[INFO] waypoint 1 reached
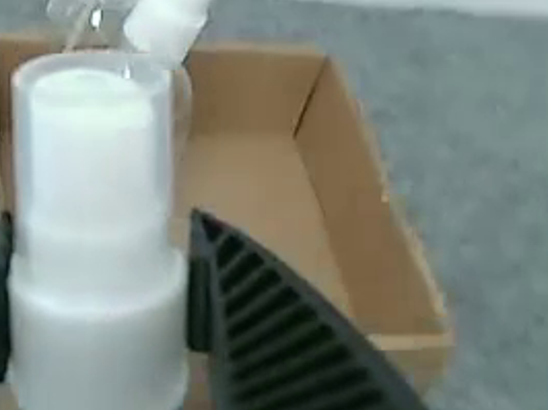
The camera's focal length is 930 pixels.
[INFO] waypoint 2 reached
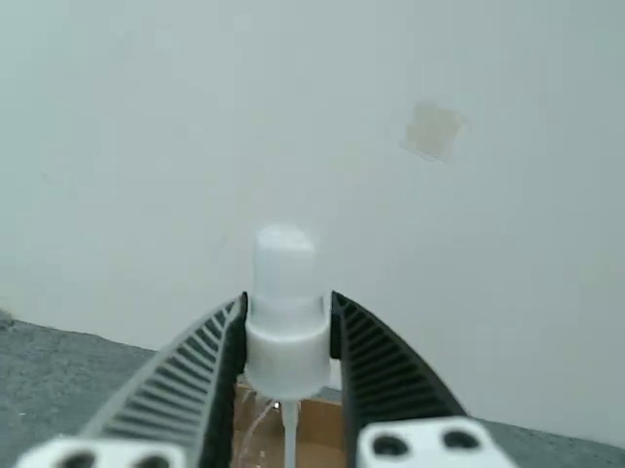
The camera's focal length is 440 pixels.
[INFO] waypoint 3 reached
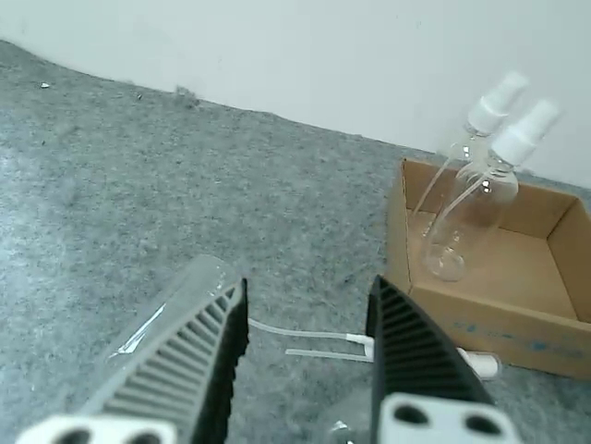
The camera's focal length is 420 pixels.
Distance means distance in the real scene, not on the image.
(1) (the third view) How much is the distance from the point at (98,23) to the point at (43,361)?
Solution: 37.8 centimetres.
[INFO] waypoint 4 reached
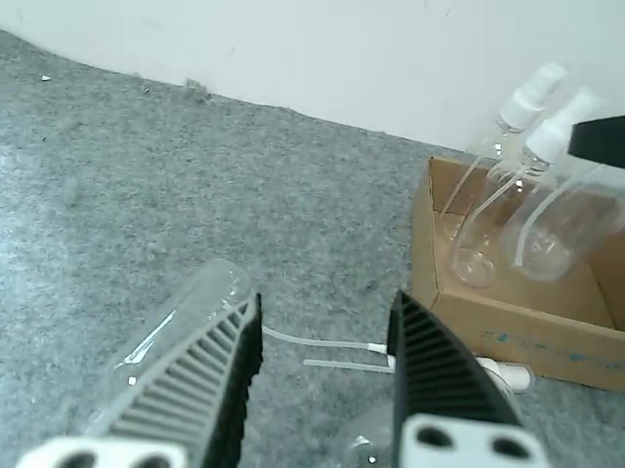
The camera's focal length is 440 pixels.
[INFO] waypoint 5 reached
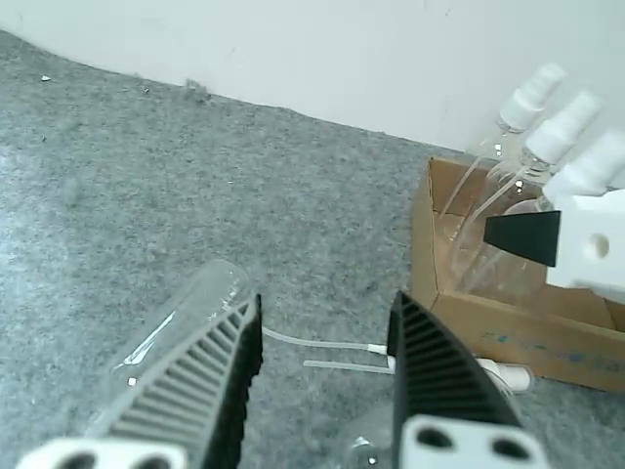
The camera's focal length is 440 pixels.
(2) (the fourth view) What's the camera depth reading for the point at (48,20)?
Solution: 49.8 centimetres.
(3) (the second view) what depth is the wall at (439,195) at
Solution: 54.7 centimetres.
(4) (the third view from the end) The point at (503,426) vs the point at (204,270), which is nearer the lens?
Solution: The point at (503,426).
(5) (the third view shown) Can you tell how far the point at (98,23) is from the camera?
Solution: 46.0 centimetres.
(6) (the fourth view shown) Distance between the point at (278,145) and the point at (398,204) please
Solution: 13.7 centimetres.
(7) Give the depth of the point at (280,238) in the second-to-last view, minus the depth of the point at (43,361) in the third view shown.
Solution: 11.2 centimetres.
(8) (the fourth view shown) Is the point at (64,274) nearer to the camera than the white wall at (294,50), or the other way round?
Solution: The point at (64,274).
